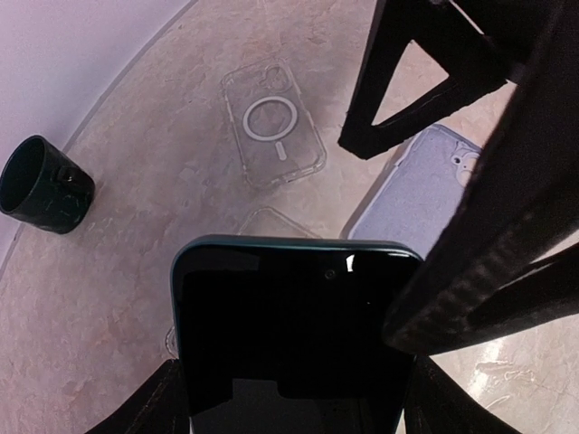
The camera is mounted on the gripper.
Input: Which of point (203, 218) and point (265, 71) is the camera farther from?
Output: point (265, 71)
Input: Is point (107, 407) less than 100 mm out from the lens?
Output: No.
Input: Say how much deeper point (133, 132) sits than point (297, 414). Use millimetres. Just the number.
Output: 250
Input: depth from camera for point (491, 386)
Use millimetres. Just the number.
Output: 196
